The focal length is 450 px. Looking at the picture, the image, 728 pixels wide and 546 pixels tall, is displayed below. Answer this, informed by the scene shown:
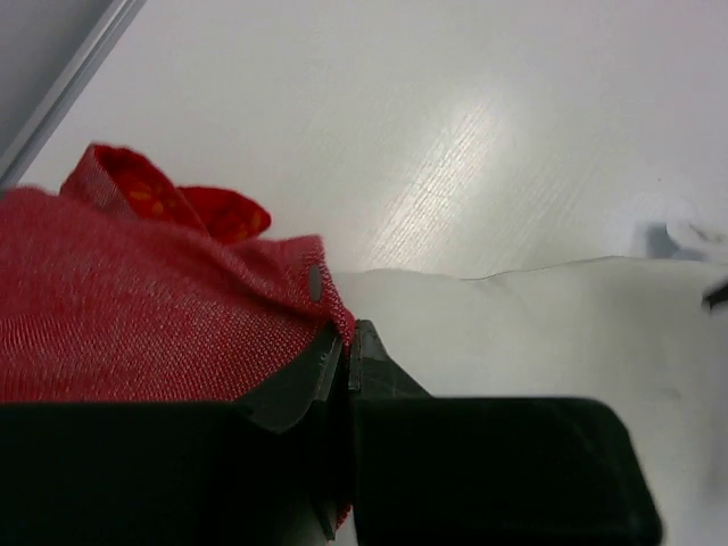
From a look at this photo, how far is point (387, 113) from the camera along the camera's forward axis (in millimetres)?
367

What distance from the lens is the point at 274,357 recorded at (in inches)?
6.44

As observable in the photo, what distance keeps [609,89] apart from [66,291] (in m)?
0.405

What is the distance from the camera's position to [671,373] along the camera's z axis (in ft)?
1.130

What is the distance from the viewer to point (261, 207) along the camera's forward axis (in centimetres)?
32.9

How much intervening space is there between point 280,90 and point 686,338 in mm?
384

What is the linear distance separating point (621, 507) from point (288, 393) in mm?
64

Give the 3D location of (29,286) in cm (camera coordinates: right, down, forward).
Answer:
(-13.7, 0.3, 17.8)

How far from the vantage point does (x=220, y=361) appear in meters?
0.166

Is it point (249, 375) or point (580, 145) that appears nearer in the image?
point (249, 375)

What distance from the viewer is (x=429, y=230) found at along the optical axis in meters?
0.360

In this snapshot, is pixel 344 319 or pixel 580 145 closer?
pixel 344 319

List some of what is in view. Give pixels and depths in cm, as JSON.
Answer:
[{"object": "raised rail", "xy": [67, 80], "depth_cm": 38.5}, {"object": "pillow", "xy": [546, 329], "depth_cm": 34.6}, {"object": "pillowcase", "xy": [137, 308], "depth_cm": 17.7}]

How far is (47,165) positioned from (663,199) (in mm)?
518

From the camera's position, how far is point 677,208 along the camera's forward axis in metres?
0.358

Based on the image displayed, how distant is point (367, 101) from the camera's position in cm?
36.8

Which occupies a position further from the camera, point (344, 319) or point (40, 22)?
point (40, 22)

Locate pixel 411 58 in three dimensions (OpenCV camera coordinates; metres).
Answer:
(0.037, -0.184, 0.368)
